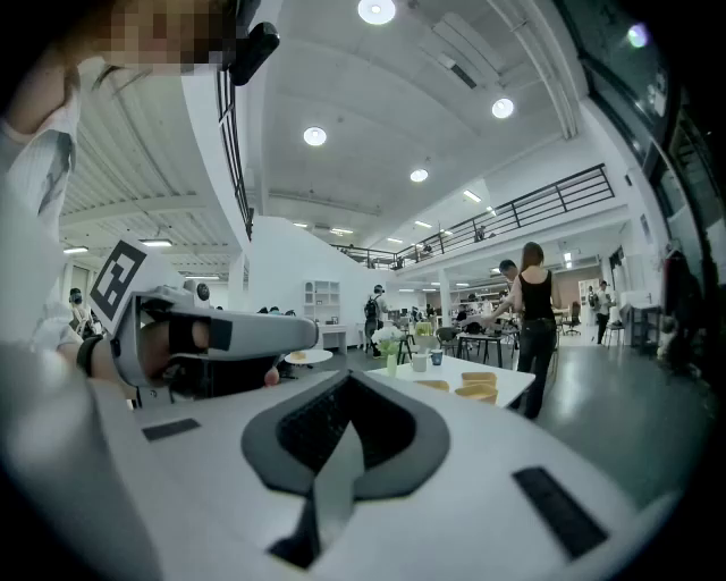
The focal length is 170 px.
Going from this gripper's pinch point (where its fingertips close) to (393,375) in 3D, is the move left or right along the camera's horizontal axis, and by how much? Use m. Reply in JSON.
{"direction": "right", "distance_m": 0.228}

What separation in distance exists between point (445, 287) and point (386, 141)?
4.538m

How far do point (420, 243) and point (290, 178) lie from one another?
196.40 inches

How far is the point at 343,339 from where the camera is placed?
13.525ft

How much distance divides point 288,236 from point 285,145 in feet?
7.939

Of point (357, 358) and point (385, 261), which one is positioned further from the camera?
point (385, 261)

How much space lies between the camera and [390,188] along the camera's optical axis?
5.184 m

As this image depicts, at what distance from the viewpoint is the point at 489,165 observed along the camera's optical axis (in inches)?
128.59

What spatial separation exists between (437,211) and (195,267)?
7.708 meters

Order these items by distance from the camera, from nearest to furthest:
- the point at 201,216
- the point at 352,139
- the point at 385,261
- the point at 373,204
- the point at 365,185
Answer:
the point at 201,216 → the point at 352,139 → the point at 365,185 → the point at 373,204 → the point at 385,261

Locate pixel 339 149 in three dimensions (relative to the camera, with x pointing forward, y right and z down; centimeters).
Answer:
(375.8, -35.6, -370.4)

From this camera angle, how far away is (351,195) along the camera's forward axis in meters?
5.536

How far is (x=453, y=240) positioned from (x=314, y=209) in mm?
4897

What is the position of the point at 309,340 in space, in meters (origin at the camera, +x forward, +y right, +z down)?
(0.120, -0.032, 0.038)

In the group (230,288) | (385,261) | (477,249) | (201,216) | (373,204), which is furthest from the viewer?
(385,261)

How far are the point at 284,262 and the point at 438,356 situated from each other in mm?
3794

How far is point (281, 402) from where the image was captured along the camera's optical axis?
0.065m

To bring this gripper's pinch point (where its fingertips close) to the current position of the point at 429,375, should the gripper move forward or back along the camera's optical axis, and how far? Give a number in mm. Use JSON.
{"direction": "forward", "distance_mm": 744}

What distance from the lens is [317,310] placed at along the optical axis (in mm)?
4122

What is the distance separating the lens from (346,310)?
4493 mm

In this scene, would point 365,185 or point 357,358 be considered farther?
point 365,185

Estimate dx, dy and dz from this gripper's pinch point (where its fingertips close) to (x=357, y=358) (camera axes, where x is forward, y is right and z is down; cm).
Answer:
(356.2, 10.9, 148.5)

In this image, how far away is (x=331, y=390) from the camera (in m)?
0.084

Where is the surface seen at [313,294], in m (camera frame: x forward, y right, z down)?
(4.103, -0.969, 0.123)

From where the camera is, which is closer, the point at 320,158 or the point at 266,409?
the point at 266,409

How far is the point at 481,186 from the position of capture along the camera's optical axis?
386.0 centimetres

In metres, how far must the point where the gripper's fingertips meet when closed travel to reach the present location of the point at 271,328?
0.054
